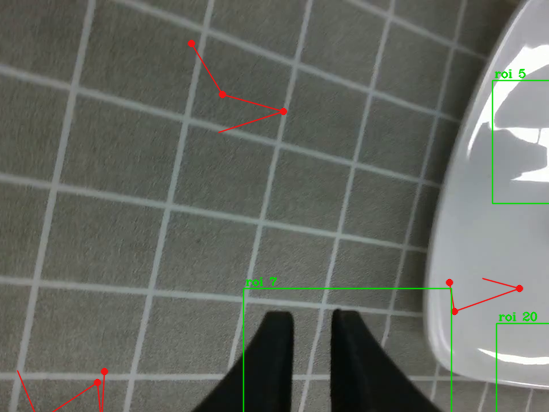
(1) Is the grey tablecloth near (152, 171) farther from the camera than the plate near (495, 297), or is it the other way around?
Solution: The plate
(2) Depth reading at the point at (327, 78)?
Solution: 274 mm
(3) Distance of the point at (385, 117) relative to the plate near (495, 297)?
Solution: 144 mm
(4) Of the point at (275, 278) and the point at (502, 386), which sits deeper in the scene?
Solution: The point at (502, 386)
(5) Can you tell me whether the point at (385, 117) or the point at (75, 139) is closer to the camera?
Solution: The point at (75, 139)
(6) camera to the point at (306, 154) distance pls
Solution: 274 mm
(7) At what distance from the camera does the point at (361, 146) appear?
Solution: 289 mm
